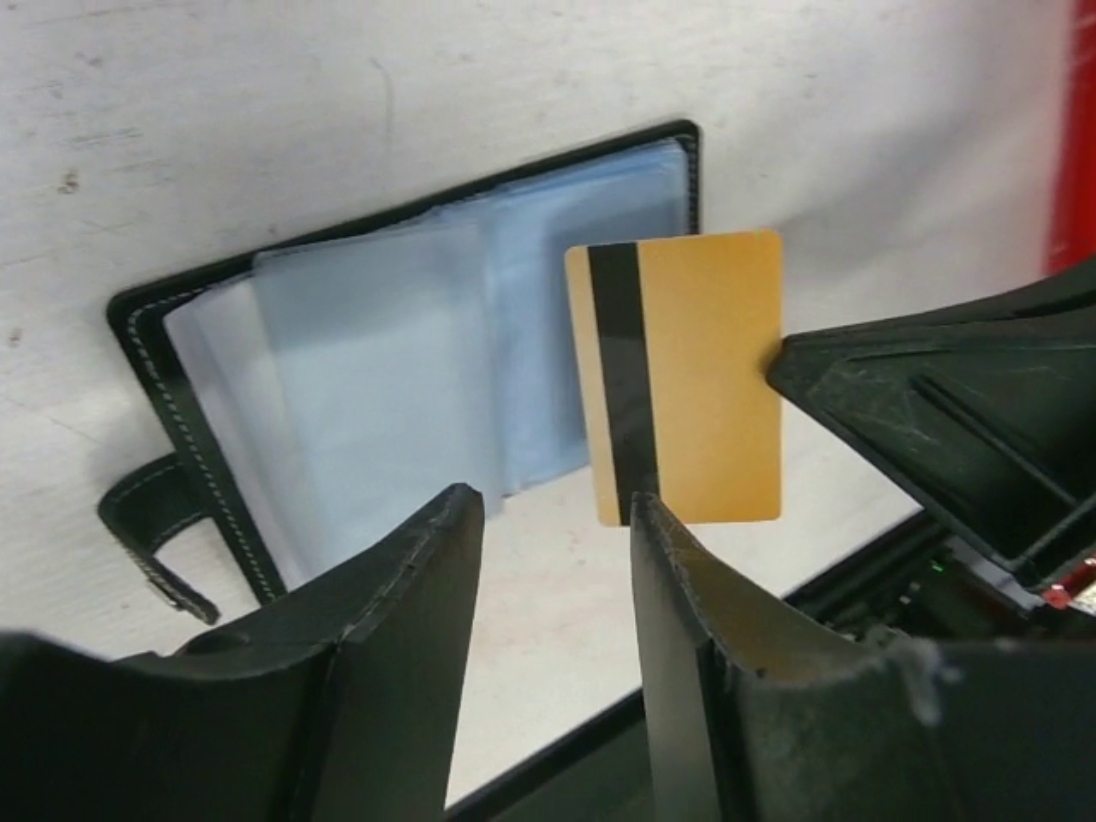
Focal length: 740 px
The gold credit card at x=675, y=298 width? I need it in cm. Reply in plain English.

Width-wise, the gold credit card at x=675, y=298 comes in at 4.8 centimetres.

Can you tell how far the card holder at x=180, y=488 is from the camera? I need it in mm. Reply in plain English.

The distance between the lens and the card holder at x=180, y=488 is 179 millimetres.

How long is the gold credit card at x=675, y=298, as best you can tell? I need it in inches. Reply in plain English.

The span of the gold credit card at x=675, y=298 along its longest direction is 3.1 inches.

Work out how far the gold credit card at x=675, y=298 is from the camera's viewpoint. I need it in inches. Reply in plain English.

Looking through the camera, the gold credit card at x=675, y=298 is about 7.4 inches away.

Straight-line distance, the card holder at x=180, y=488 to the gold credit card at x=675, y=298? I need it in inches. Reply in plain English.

The card holder at x=180, y=488 and the gold credit card at x=675, y=298 sit about 5.2 inches from each other.

